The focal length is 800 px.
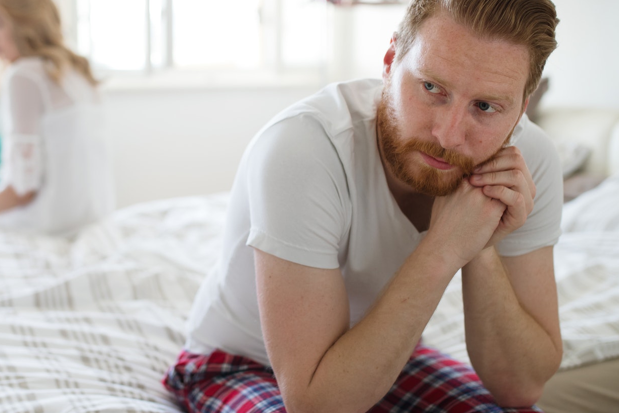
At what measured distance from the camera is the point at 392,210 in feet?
3.80

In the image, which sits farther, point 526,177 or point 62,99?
point 62,99

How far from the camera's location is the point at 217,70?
13.4ft

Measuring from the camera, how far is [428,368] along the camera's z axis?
1.31 meters

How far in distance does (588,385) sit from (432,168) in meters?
0.67

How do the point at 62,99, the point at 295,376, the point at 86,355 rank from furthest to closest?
the point at 62,99 → the point at 86,355 → the point at 295,376

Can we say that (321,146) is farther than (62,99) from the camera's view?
No

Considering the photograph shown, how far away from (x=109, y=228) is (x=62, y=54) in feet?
1.84

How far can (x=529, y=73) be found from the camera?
3.56 ft

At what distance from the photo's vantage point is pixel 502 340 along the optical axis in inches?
46.6

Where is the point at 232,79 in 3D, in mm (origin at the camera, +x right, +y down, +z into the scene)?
(-389, -642, 4058)

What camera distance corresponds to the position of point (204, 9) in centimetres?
403

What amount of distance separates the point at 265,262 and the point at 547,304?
474 millimetres

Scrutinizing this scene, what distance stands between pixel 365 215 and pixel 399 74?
202 millimetres

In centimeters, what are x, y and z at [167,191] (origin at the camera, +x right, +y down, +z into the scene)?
(-70, -7, 393)

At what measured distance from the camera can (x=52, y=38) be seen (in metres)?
2.42

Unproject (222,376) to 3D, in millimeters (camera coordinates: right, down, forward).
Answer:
(-137, 267, 1257)

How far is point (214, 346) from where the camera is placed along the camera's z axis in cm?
126

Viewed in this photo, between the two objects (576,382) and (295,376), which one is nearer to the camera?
(295,376)

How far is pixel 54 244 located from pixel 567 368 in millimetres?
1391

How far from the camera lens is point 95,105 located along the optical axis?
243 cm

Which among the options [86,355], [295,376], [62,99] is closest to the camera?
[295,376]

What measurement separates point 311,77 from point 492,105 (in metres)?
3.31
